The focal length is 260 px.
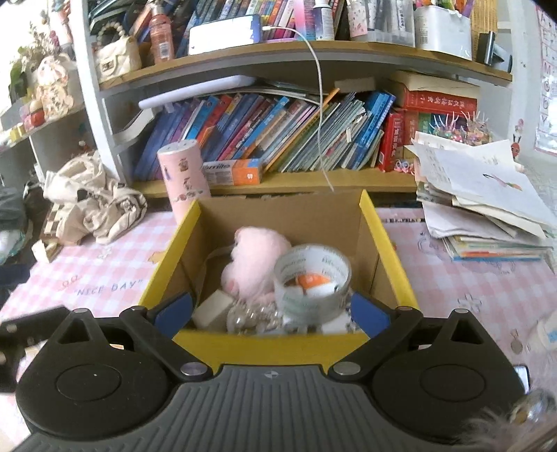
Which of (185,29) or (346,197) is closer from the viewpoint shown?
(346,197)

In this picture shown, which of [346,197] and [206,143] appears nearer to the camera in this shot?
[346,197]

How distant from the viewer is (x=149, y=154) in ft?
1.98

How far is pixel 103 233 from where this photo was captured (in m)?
0.51

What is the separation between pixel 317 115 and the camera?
1.667ft

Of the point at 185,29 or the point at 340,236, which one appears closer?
the point at 340,236

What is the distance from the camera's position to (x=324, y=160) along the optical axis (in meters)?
0.57

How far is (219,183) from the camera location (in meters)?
0.56

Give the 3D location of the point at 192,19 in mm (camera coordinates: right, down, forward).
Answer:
(-164, -453, 400)

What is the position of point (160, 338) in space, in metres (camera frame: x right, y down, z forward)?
(-0.033, 0.032, 0.069)

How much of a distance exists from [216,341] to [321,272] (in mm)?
174

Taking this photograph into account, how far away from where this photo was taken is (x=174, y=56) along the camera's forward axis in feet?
1.38

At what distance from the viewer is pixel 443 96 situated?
1.423 feet

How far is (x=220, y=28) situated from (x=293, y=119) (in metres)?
0.26

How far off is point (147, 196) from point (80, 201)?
0.563 ft

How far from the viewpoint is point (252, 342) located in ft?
0.59

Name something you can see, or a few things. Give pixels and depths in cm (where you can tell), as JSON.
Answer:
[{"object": "bookshelf", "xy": [278, 177], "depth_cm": 57.3}, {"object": "yellow-edged cardboard box", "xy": [377, 226], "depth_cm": 27.6}, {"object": "beige cloth bag", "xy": [94, 205], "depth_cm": 50.1}, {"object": "pink cylinder", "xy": [182, 174], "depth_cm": 44.8}, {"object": "small beige block", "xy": [214, 309], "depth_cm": 29.4}, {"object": "clear tape roll", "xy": [311, 282]}]

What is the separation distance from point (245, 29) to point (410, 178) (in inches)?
18.76
